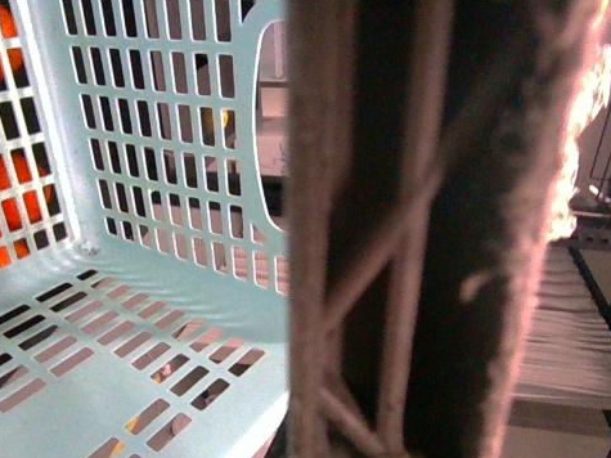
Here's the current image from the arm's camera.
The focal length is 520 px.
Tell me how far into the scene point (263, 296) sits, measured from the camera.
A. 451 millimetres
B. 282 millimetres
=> B
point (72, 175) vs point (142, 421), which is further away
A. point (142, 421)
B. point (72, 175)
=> B
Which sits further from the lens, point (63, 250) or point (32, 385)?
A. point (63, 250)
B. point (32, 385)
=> A
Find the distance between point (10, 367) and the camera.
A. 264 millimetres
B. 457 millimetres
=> A
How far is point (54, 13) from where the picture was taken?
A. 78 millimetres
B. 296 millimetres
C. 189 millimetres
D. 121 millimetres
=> B
